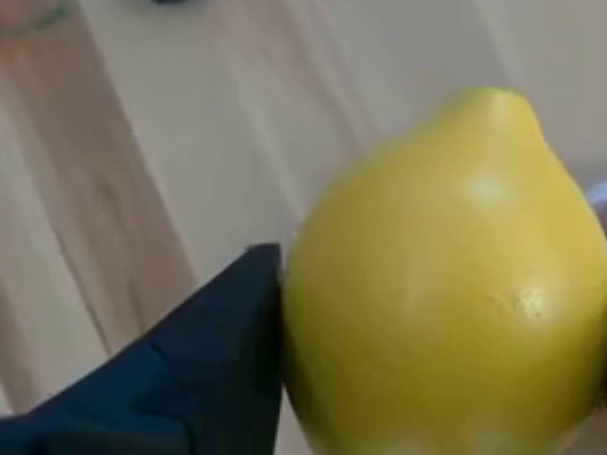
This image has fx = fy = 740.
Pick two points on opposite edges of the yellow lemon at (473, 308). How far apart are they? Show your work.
True size ~ 4.4 cm
Opposite edges: (298, 415), (602, 231)
Size in pixels = sqrt((602 - 298)**2 + (415 - 231)**2) = 355 px
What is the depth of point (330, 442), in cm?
8.9
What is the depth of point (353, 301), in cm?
8.5
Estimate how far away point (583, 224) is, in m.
0.09
